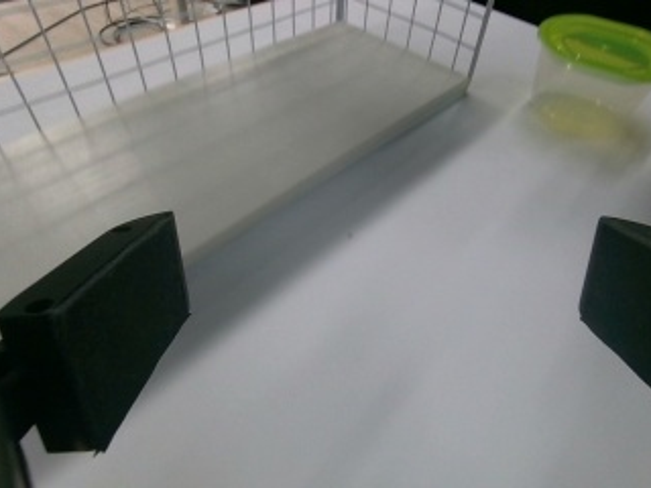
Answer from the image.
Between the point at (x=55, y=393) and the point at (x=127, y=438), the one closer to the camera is the point at (x=55, y=393).
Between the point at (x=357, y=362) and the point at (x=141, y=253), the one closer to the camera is the point at (x=141, y=253).
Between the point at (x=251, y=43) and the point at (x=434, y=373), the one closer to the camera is the point at (x=434, y=373).
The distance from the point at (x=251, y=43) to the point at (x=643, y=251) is 397 millimeters.
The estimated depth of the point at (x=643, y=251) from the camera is 76 millimeters.
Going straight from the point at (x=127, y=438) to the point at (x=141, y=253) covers 133 millimeters.
